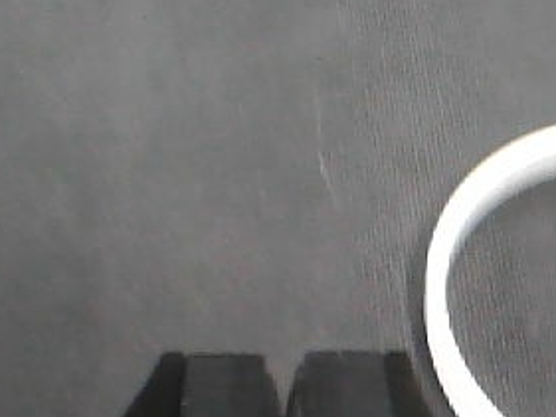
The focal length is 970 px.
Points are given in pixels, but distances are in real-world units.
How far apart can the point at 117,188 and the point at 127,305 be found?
0.189 feet

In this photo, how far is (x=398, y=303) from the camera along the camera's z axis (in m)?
0.406

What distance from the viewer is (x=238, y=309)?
410 mm

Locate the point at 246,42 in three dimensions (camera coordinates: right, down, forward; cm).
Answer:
(-1.6, -8.2, 47.5)

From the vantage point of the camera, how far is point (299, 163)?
1.446 feet

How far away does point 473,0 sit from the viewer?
47.8cm

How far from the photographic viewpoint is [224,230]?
0.428 m

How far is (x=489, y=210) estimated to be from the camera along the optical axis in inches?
16.65

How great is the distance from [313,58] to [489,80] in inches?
3.29

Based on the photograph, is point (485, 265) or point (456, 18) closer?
point (485, 265)

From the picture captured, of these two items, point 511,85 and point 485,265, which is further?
point 511,85

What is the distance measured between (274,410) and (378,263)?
315mm

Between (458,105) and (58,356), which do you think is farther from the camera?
(458,105)

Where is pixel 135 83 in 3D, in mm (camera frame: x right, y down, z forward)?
(-69, -60, 469)

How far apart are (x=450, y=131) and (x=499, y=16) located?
0.235 feet

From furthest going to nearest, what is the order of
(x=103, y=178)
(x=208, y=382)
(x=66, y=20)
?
(x=66, y=20) → (x=103, y=178) → (x=208, y=382)

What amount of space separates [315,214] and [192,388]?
322 mm

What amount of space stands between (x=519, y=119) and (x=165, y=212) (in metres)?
0.165

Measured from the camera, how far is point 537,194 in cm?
42.5

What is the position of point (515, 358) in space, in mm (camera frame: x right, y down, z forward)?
(93, 59, 392)

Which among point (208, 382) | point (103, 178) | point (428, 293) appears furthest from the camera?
point (103, 178)

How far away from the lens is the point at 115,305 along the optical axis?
41.5cm

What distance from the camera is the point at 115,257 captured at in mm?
426
